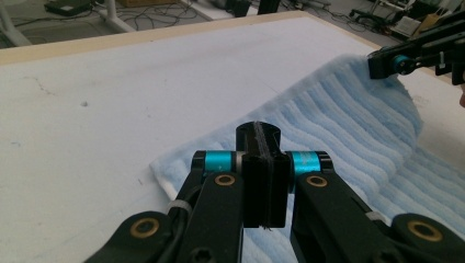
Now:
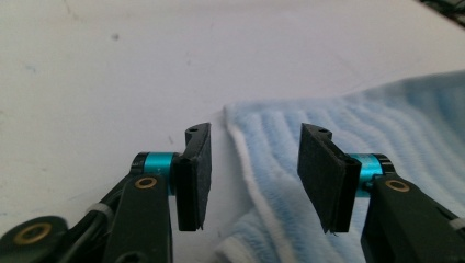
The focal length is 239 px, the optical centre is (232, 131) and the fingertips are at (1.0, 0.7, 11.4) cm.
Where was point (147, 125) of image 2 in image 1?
[120, 173]
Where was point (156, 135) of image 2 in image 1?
[128, 180]
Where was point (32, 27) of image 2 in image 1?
[11, 108]
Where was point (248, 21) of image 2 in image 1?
[195, 71]
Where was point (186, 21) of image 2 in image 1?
[144, 80]
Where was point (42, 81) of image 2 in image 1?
[27, 152]
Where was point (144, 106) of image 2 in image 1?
[115, 159]
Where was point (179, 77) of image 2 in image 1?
[142, 129]
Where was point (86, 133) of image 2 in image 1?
[70, 188]
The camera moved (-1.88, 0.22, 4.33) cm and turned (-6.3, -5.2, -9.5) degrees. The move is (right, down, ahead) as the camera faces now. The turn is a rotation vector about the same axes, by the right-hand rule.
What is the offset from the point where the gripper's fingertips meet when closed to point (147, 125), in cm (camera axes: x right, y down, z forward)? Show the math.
Same point in image 1: (120, 173)
Lens distortion: small
Corrected for the turn = (120, 173) rotated by (6.3, 5.2, 9.5) degrees = (143, 129)
Shift in x = 143 - 147 = -4 px, too small to triangulate
Depth ~ 13.7 cm
Right of the camera = (x - centre x) * depth / focal length = (147 - 232) * 13.7 / 239 = -4.9 cm
Down from the camera = (y - centre y) * depth / focal length = (125 - 131) * 13.7 / 239 = -0.3 cm
Offset = (right, down, depth) - fingertips = (-4.9, -0.3, 13.7) - (1.0, 0.7, 11.4) = (-5.9, -1.0, 2.3) cm
Between the fingers? no
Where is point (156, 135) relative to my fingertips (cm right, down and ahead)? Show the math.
Same point in image 1: (128, 180)
Lens distortion: small
Corrected for the turn = (128, 180) rotated by (6.3, 5.2, 9.5) degrees = (150, 137)
Shift in x = 150 - 156 = -6 px, too small to triangulate
Depth ~ 13.5 cm
Right of the camera = (x - centre x) * depth / focal length = (156 - 232) * 13.5 / 239 = -4.3 cm
Down from the camera = (y - centre y) * depth / focal length = (135 - 131) * 13.5 / 239 = 0.2 cm
Offset = (right, down, depth) - fingertips = (-4.3, 0.2, 13.5) - (1.0, 0.7, 11.4) = (-5.3, -0.5, 2.1) cm
Between the fingers? no
